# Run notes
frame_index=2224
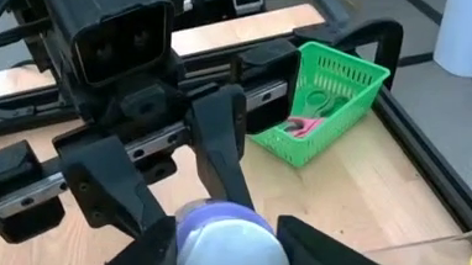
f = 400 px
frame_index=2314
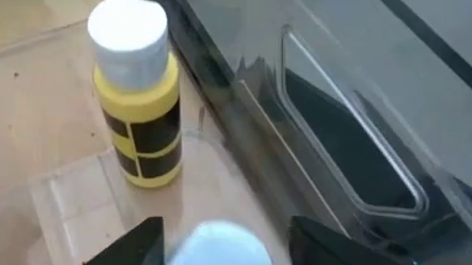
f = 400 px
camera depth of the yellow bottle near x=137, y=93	14 cm
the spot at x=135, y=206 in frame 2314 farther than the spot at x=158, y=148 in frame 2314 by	3 cm
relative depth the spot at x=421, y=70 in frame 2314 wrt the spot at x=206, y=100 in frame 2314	119 cm
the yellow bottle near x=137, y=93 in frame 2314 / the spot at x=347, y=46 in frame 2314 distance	139 cm
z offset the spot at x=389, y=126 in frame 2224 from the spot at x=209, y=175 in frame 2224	28 cm
